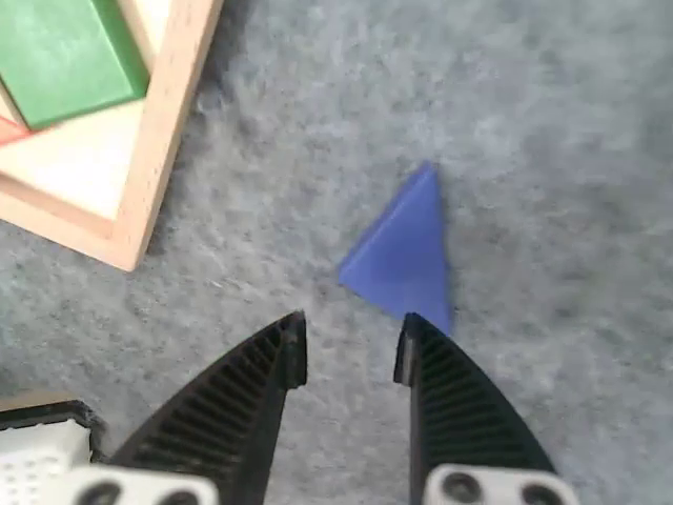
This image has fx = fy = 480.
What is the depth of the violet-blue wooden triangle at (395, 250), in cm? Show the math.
Actual span ≈ 2.9 cm
Endpoints: (348, 254), (445, 247)
Span in the image = √((445 − 348)² + (254 − 247)²) = 97 px
Depth = focal length × actual span ÷ span in the image = 480 × 2.9 ÷ 97 = 14.4 cm
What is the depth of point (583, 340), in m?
0.16
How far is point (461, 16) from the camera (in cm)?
11.8
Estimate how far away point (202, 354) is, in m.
0.18
